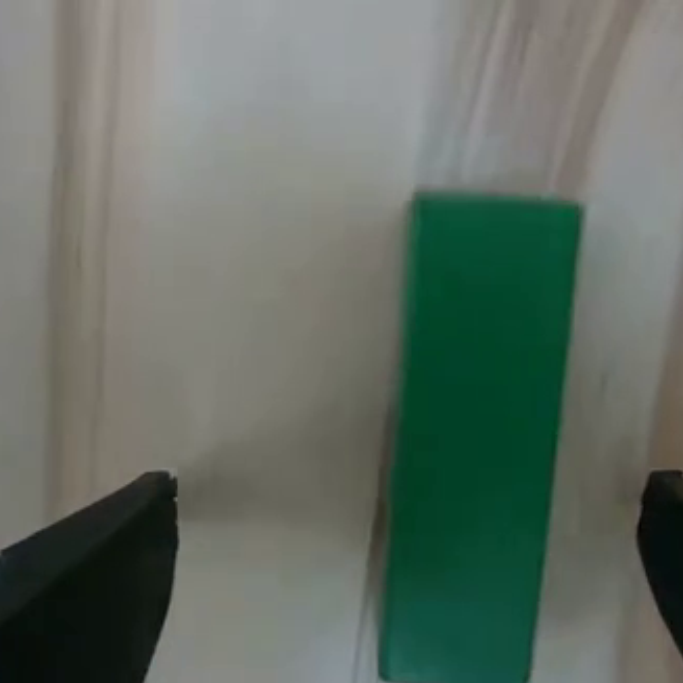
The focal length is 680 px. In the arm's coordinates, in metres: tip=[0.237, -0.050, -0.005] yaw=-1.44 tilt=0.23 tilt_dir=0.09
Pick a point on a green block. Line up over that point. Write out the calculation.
Green block: pixel (481, 441)
Where the gripper would land: (413, 500)
Offset right in the picture ≈ 0.009 m
Offset up in the picture ≈ 0.012 m
Picture right, in the arm's axes = (cos(yaw), sin(yaw)) = (cos(-1.44), sin(-1.44)) = (0.130, -0.991)
Picture up, in the arm's axes = (-sin(yaw), cos(yaw)) = (0.991, 0.130)
Move = offset right × picture right + offset up × picture up = 0.009 × (0.130, -0.991) + 0.012 × (0.991, 0.130) = (0.013, -0.007) m
New position = tip + move = (0.237, -0.050) + (0.013, -0.007) = (0.250, -0.057) m
Distance to move = √(0.013² + (-0.007)²) = 0.015 m
Lined up before moving (within 0.02 m)? 0.015 < 0.02, so yes
